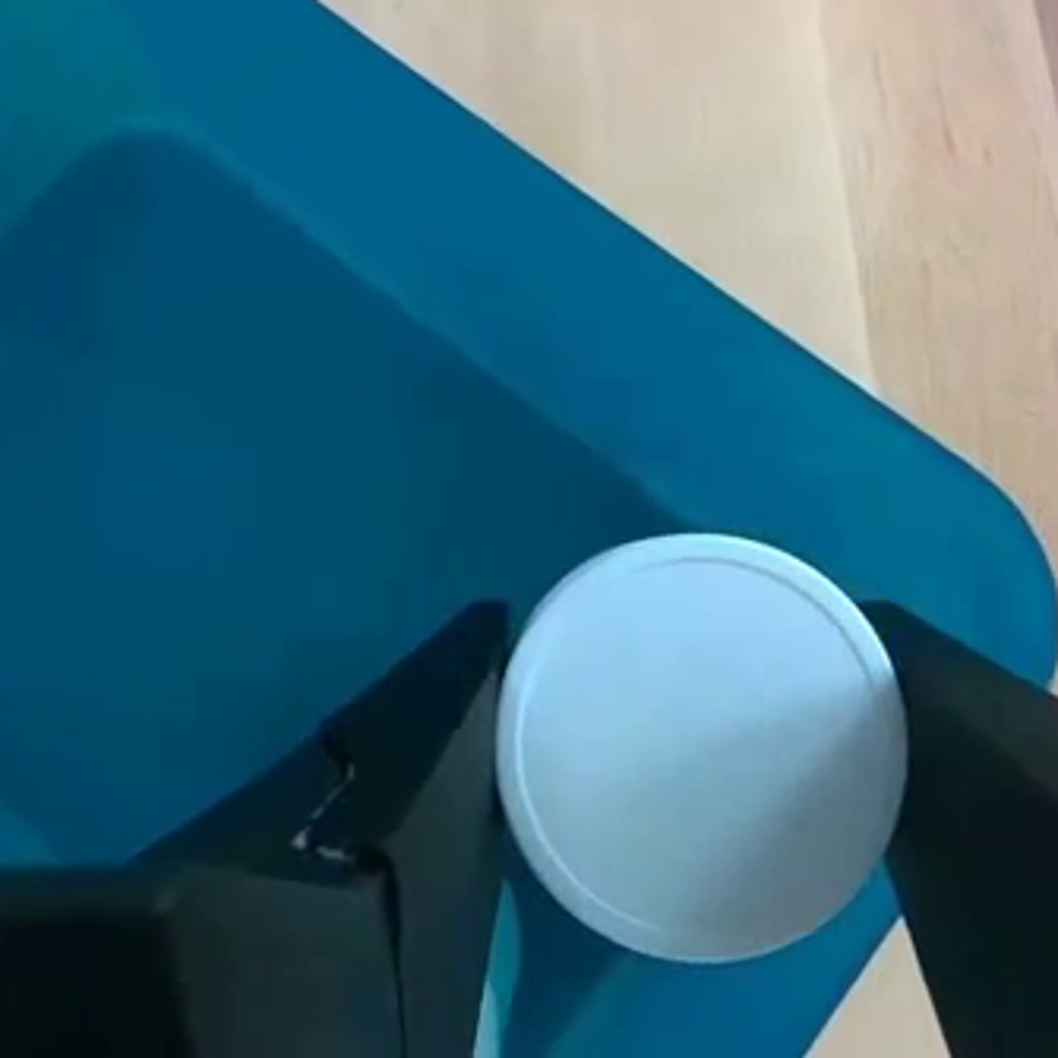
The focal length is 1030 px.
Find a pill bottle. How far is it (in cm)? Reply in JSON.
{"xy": [702, 750], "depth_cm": 8.6}
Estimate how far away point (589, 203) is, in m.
0.119
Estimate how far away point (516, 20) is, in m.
0.202
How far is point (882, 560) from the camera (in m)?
0.121
